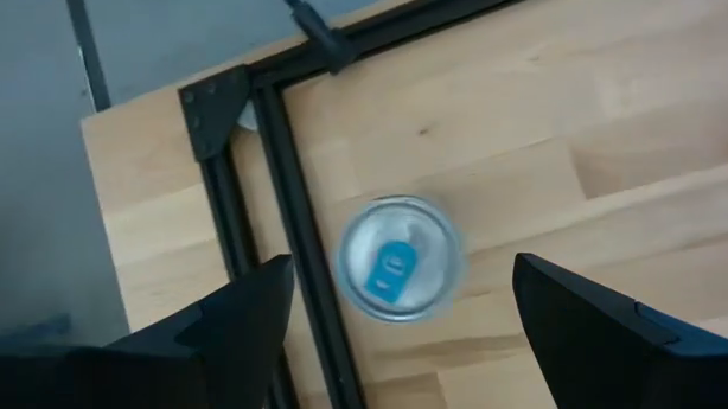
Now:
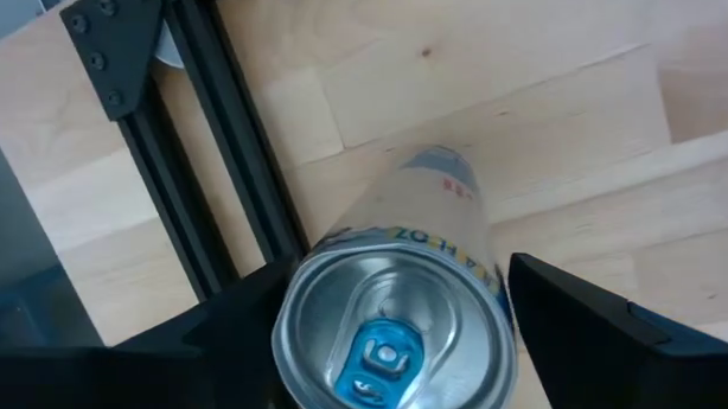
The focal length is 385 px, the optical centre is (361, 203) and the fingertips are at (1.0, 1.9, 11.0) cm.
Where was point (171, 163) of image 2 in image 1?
[233, 196]
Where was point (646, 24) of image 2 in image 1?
[560, 121]
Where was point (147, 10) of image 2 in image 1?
[238, 92]
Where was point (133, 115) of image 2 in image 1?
[214, 159]
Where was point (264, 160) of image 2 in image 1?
[305, 199]
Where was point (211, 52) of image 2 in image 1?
[278, 122]
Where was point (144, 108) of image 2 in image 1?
[223, 155]
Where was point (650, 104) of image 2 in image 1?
[569, 173]
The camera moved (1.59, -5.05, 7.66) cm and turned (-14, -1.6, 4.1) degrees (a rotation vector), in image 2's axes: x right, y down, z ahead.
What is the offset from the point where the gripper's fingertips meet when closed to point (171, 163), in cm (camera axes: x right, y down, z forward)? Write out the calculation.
Match in image 1: (233, 196)
Lens distortion: small
Without the rotation = (233, 196) rotated by (14, 1.6, -4.1) degrees = (237, 109)
Parallax in x = 237 - 171 = 66 px
Pixels from centre = 237 - 361 = -124 px
Depth = (focal length * move right - pixels from centre * move ahead) / parallax = (385 * 1.59 - (-124) * 7.66) / 66 = (612.15 - (-949.84)) / 66 = 1561.99 / 66 = 23.7 cm
Right of the camera = (x - centre x) * depth / focal length = (171 - 361) * 23.7 / 385 = -11.7 cm
Down from the camera = (y - centre y) * depth / focal length = (163 - 203) * 23.7 / 385 = -2.5 cm
Offset = (right, down, depth) - fingertips = (-11.7, -2.5, 23.7) - (1.0, 1.9, 11.0) = (-12.7, -4.4, 12.7) cm
Between the fingers? no
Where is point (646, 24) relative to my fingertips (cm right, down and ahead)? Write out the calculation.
Match in image 1: (560, 121)
Lens distortion: small
Without the rotation = (560, 121) rotated by (14, 1.6, -4.1) degrees = (583, -4)
Parallax in x = 583 - 646 = -63 px
Pixels from centre = 583 - 361 = 222 px
Depth = (focal length * move right - pixels from centre * move ahead) / parallax = (385 * 1.59 - 222 * 7.66) / (-63) = (612.15 - 1700.52) / (-63) = -1088.37 / (-63) = 17.3 cm
Right of the camera ≈ 13.0 cm
Down from the camera ≈ -8.2 cm
Offset = (right, down, depth) - fingertips = (13.0, -8.2, 17.3) - (1.0, 1.9, 11.0) = (12.0, -10.1, 6.3) cm
Between the fingers? no
